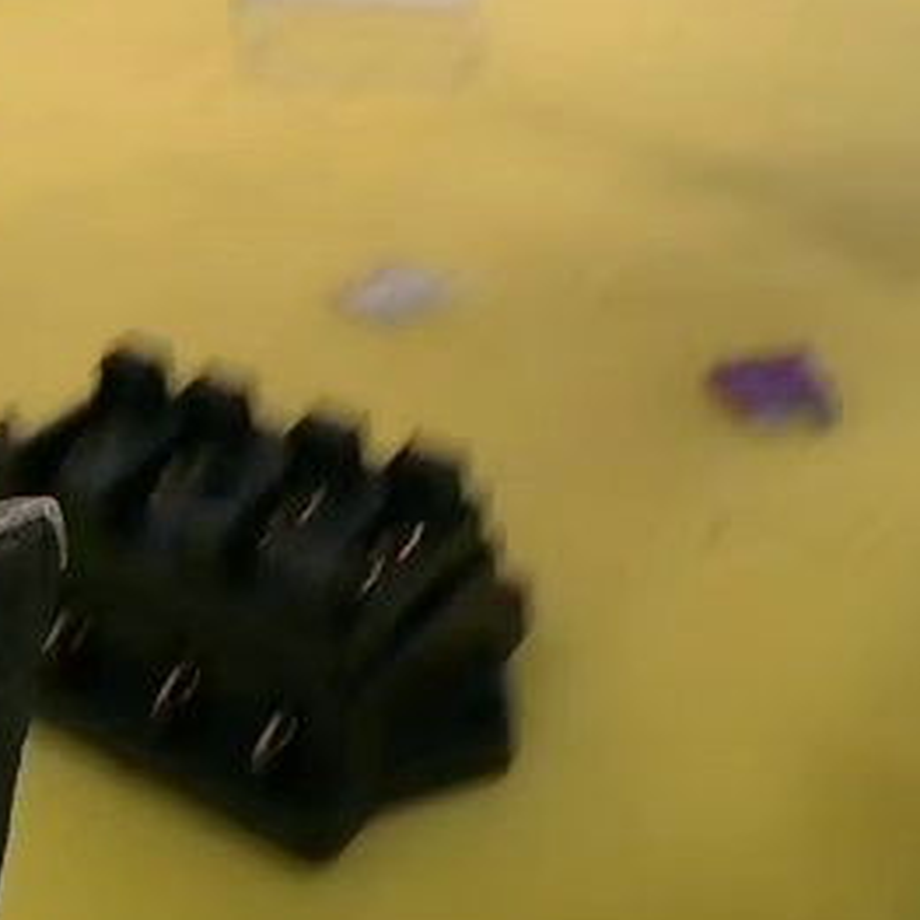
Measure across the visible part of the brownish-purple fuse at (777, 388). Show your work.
Actual size ≈ 2.3 cm
Opposite edges: (708, 388), (834, 388)
Size in the image = 834 − 708 = 126 px
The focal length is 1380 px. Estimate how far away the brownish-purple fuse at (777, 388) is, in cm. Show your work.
Depth = focal length × actual size / size in the image = 1380 × 2.3 / 126 = 25.2 cm
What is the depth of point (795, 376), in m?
0.249
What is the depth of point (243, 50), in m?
0.404
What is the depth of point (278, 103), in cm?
37.5
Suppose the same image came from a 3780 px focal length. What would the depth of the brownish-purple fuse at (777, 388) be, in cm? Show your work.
Depth = focal length × actual size / size in the image = 3780 × 2.3 / 126 = 69.0 cm
